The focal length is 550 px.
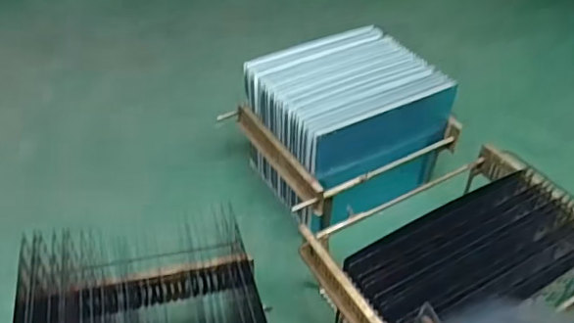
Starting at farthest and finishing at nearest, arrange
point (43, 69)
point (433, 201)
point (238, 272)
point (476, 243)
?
point (43, 69) > point (433, 201) > point (476, 243) > point (238, 272)

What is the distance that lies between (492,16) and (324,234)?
1.431 meters

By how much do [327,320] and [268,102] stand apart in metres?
0.516

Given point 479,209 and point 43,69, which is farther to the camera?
point 43,69

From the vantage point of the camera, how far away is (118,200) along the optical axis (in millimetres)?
1482

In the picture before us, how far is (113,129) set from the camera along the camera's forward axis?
5.360 feet

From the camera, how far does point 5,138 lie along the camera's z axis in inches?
64.25

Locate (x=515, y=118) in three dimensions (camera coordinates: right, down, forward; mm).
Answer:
(752, -140, 1820)

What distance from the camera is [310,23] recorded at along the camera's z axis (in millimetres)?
2231

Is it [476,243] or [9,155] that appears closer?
[476,243]

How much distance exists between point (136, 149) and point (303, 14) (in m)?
0.971

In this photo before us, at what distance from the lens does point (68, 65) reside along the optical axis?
6.127 feet

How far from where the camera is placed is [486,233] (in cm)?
113.9

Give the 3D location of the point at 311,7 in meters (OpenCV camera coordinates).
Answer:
(0.100, -0.618, 2.215)

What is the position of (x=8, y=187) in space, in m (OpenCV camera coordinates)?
(-0.767, 0.071, 1.523)

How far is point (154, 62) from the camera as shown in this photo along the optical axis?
6.552 ft

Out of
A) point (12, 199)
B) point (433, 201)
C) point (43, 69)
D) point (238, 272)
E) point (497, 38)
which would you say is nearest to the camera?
point (238, 272)

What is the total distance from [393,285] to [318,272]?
0.155m

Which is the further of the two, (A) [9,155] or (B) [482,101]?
(B) [482,101]

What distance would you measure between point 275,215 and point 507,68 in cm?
110.8

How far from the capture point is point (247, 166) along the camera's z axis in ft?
5.135

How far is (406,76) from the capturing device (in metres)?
1.332

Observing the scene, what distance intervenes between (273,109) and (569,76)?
1098 mm
